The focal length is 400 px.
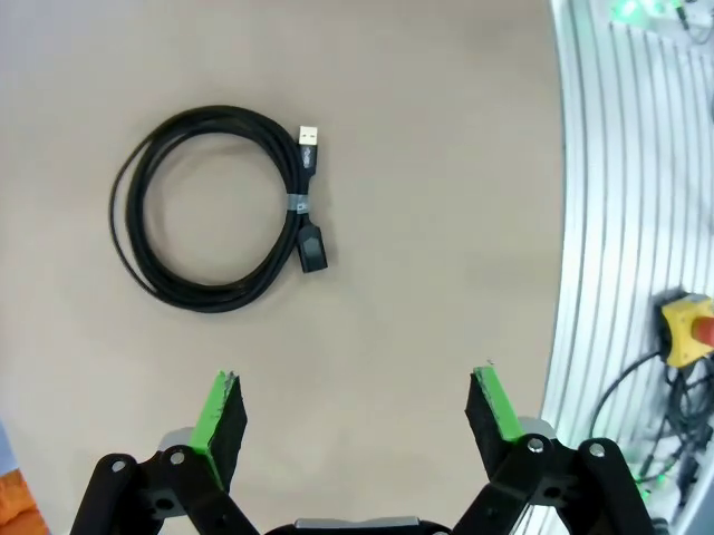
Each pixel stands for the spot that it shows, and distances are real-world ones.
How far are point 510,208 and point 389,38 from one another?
154 millimetres

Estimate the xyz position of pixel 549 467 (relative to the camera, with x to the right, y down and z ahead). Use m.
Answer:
(0.052, 0.051, 0.091)

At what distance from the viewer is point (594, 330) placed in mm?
450

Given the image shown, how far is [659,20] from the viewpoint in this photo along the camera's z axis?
1.151ft

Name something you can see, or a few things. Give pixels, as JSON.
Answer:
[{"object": "thin black coiled cable", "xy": [212, 210]}]

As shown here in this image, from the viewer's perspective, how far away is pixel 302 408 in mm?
312

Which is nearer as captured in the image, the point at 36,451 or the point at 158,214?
the point at 158,214

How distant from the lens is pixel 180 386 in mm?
312

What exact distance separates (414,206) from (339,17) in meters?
0.154

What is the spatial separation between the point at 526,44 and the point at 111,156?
1.117 ft

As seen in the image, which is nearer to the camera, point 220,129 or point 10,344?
point 220,129

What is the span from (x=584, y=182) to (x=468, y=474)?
0.345m

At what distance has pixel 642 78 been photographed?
1.266 ft

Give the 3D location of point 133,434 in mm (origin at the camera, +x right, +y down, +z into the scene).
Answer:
(-212, 151, 325)

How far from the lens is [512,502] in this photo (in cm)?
7.6

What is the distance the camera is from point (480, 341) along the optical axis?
0.981 feet

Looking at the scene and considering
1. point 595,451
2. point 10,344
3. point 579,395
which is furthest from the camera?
point 579,395

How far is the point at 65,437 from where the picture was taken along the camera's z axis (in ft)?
1.090
